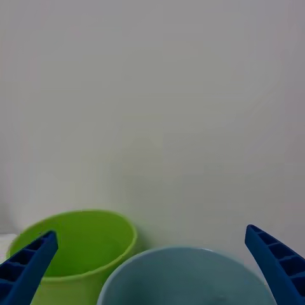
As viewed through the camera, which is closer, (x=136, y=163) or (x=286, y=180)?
(x=286, y=180)

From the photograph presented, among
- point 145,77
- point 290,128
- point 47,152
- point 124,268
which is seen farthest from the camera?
point 47,152

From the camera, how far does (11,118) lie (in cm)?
60.2

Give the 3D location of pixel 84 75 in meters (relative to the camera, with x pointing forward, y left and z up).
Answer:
(0.394, 0.106, 0.120)

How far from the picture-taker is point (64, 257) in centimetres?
39.7

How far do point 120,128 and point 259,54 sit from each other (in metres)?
0.206

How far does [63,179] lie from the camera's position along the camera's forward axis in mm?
504

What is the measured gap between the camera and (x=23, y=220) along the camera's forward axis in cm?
69.8

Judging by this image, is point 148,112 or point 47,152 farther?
point 47,152

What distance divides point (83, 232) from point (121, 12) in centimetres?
32.9

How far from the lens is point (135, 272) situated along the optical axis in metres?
0.281

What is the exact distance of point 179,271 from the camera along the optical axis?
303 mm

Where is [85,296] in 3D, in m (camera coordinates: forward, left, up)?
(0.262, 0.073, -0.157)

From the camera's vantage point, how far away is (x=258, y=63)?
0.235 meters

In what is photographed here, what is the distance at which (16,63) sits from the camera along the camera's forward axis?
0.526 metres

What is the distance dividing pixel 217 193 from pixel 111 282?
5.91 inches

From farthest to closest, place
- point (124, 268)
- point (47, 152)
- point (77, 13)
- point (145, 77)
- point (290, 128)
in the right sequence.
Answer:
point (47, 152) → point (77, 13) → point (145, 77) → point (124, 268) → point (290, 128)

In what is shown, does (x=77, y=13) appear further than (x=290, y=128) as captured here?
Yes

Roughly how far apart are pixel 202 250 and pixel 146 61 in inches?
9.48

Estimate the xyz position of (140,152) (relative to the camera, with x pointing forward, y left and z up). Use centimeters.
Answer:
(35.2, 1.7, 0.0)

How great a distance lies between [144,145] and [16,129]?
405mm

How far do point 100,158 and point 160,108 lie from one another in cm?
15.1

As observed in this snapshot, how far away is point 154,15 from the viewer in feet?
0.970
